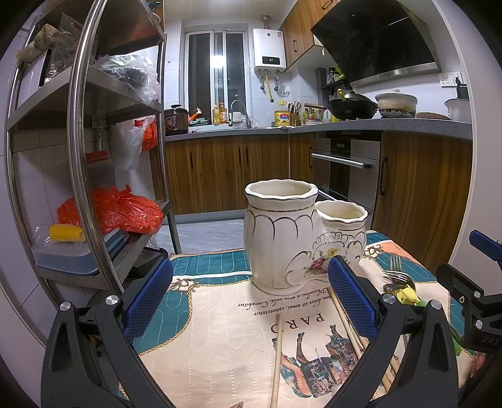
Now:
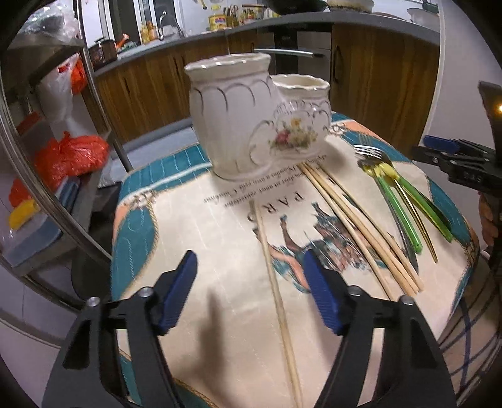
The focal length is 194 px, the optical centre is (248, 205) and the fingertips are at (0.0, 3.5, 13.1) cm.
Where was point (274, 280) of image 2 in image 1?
[277, 382]
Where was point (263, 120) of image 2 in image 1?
[302, 251]
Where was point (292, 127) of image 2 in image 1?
[328, 256]
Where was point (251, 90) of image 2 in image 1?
[296, 224]
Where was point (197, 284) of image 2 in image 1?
[211, 368]
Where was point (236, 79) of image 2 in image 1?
[285, 213]
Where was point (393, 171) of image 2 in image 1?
[414, 295]
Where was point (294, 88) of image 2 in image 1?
[335, 220]
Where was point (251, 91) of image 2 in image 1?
[296, 225]
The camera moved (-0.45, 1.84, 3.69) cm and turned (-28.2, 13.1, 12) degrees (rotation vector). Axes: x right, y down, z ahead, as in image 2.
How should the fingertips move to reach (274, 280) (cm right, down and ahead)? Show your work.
In image 1: (277, 382)
Lens distortion: too large to triangulate
Depth ≈ 14.2 cm
Right of the camera ≈ 2.0 cm
Down from the camera ≈ 5.8 cm
From the fingertips = (right, down, depth) − fingertips = (2.0, 5.8, 14.2) − (0.0, 3.5, 13.1) = (2.0, 2.3, 1.1) cm
Would the fingertips close on that exact spot? no
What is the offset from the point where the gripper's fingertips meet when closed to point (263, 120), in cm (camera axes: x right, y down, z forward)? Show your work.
In image 1: (302, 251)
Lens distortion: too large to triangulate
Depth ≈ 16.7 cm
Right of the camera ≈ 1.4 cm
Down from the camera ≈ -7.9 cm
From the fingertips = (right, down, depth) − fingertips = (1.4, -7.9, 16.7) − (0.0, 3.5, 13.1) = (1.4, -11.4, 3.6) cm
Would the fingertips close on that exact spot? no
